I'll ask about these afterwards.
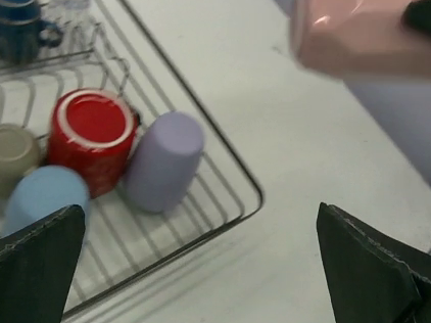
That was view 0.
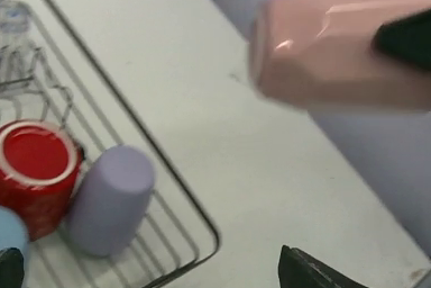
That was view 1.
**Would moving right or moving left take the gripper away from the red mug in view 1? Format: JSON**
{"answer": "right"}

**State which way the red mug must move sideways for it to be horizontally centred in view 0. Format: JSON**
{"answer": "right"}

